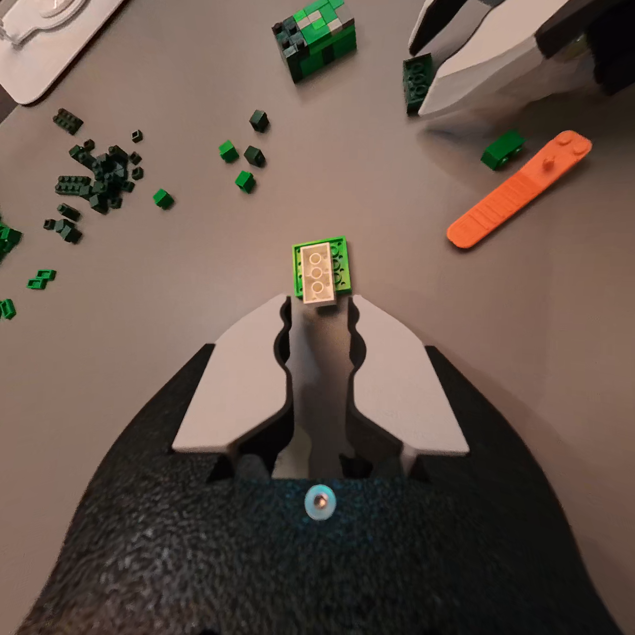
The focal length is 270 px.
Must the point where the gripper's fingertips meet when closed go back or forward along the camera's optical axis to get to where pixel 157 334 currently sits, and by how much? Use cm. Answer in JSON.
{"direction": "forward", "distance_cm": 3.4}

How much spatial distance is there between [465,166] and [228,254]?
0.494ft

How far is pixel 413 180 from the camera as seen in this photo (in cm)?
15.5

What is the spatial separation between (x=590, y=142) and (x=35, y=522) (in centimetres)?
39.1

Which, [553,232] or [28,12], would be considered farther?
[28,12]

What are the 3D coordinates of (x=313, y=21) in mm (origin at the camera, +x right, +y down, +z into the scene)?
(-3, -195, 175)

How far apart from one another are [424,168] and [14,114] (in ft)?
1.346

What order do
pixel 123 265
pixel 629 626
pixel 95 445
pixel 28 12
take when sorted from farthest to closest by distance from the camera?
pixel 28 12
pixel 123 265
pixel 95 445
pixel 629 626

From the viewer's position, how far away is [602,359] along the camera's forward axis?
4.61 inches

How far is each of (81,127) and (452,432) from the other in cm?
36.5

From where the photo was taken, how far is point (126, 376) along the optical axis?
0.581 ft

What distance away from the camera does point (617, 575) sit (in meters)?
0.103

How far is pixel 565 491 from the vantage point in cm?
11.1

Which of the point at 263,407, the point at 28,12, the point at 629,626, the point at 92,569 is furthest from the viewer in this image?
the point at 28,12

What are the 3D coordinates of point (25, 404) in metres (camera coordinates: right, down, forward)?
(-0.212, 0.063, 0.194)

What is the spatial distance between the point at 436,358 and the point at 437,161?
126mm

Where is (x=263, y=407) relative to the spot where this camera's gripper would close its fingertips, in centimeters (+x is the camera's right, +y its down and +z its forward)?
(-1.5, 3.4, -7.2)

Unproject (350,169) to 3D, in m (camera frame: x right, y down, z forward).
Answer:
(0.021, -0.093, 0.166)

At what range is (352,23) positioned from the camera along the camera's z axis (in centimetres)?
17.0

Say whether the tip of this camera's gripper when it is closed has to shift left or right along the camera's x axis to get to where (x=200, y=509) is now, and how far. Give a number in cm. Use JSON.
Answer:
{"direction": "left", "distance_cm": 2.2}

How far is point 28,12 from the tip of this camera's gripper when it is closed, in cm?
47.7

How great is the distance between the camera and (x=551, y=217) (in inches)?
5.24

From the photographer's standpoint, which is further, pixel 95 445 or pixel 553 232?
pixel 95 445

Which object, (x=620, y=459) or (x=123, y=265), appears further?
(x=123, y=265)

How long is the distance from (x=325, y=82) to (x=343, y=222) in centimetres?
10.8

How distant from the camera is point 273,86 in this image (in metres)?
0.195

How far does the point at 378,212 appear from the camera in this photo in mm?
156
